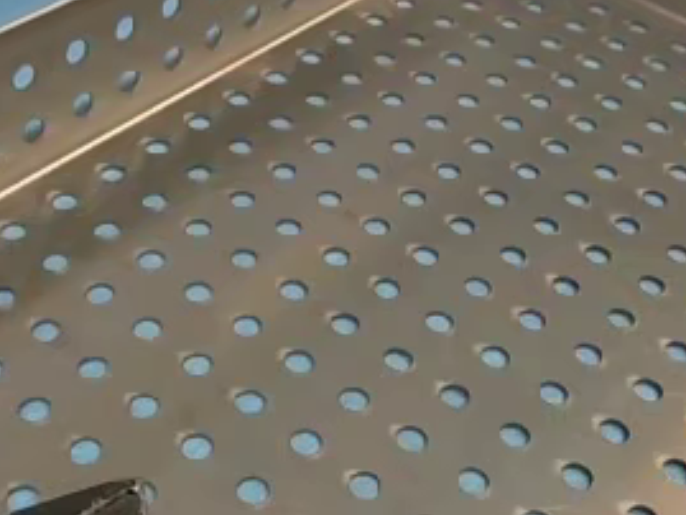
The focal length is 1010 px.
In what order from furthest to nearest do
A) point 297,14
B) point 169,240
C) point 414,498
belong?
point 297,14 → point 169,240 → point 414,498

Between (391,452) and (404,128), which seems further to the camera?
(404,128)

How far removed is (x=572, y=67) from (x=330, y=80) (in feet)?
0.251

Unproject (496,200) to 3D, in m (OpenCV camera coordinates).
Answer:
(0.042, -0.015, 0.278)

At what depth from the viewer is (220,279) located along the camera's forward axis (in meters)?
0.248

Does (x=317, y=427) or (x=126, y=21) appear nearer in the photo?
(x=317, y=427)

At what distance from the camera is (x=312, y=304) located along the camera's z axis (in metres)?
0.244

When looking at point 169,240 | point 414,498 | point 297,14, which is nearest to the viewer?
point 414,498

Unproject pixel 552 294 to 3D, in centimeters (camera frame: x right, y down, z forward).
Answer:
(5.2, 0.9, 25.1)

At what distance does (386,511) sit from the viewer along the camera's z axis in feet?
0.671

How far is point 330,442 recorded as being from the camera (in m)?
0.216

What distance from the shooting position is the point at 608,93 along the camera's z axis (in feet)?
1.020

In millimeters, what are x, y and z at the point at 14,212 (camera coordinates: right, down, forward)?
(-83, -11, 260)

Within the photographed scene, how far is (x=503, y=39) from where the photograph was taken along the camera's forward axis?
328 mm

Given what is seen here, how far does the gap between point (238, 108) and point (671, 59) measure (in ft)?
0.459

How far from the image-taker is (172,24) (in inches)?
11.29

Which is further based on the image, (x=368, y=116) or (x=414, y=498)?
(x=368, y=116)

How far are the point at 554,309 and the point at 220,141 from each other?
0.104m

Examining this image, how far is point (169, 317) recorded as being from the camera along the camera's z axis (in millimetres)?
238

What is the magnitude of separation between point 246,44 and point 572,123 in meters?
0.100

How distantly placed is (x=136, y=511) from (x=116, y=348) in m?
0.134

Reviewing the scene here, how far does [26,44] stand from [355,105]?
0.305ft

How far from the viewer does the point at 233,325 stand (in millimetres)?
238
